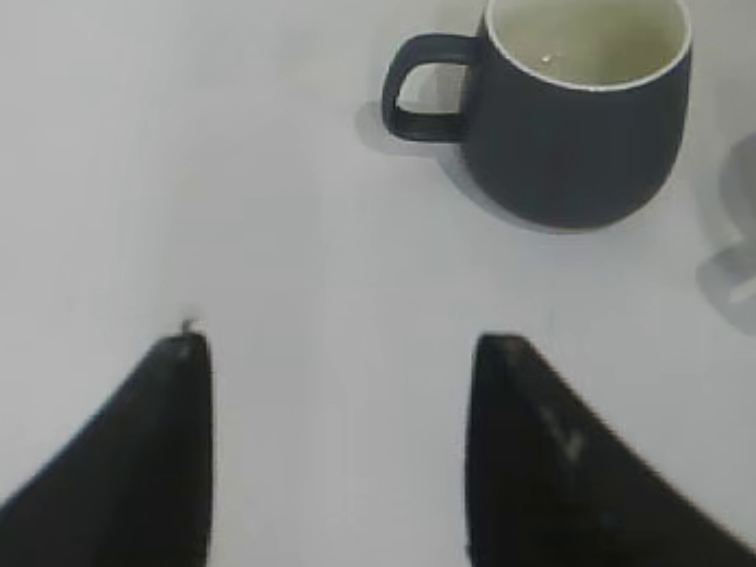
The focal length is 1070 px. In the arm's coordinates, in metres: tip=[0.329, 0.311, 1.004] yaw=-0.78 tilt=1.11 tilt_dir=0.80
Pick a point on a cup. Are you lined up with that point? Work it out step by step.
Cup: pixel (565, 129)
Spot straight below the gripper: below the picture
Offset right in the picture ≈ 0.088 m
Offset up in the picture ≈ 0.214 m
Picture right, in the arm's axes = (cos(yaw), sin(yaw)) = (cos(-0.78), sin(-0.78)) = (0.711, -0.703)
Picture up, in the arm's axes = (-sin(yaw), cos(yaw)) = (0.703, 0.711)
Move = offset right · picture right + offset up · picture up = 0.088 · (0.711, -0.703) + 0.214 · (0.703, 0.711) = (0.213, 0.090) m
Goal = tip + move = (0.329, 0.311) + (0.213, 0.090) = (0.542, 0.401) m
Distance to move = √(0.213² + 0.090²) = 0.231 m
Lined up (within 0.02 m)? 0.231 ≥ 0.02, so no
